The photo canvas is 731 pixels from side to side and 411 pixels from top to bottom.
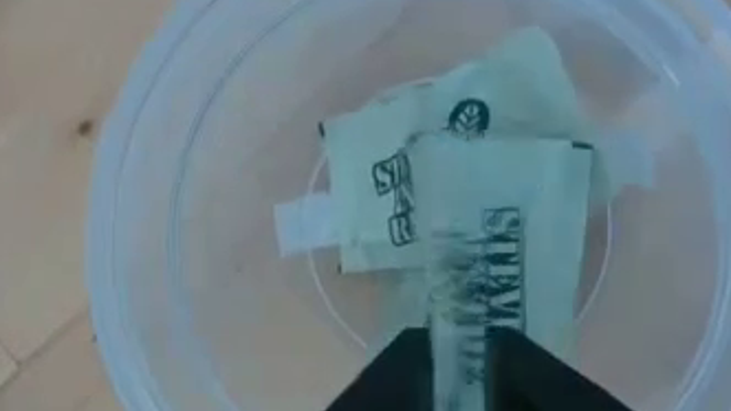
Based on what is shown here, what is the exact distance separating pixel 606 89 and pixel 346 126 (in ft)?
0.179

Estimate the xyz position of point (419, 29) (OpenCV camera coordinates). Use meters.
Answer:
(0.012, -0.038, 0.156)

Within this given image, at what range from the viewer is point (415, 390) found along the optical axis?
79 mm

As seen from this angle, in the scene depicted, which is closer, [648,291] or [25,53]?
[648,291]

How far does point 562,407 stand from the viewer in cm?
7.4

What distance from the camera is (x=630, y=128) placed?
0.148 meters

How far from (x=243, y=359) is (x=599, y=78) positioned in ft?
0.334

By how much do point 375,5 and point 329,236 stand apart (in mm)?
52

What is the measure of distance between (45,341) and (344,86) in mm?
100

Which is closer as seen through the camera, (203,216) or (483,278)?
(483,278)

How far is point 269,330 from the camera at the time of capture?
0.166 metres

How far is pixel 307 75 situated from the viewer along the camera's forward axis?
0.162m

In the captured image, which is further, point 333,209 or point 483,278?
point 333,209

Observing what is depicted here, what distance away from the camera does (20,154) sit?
0.584 ft

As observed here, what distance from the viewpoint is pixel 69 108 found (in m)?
0.175

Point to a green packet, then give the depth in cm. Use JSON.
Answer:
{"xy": [476, 280], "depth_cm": 11.2}

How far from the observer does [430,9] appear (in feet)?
0.508

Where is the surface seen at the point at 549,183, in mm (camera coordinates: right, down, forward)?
(28, -3, 109)

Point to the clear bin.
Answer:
(452, 192)
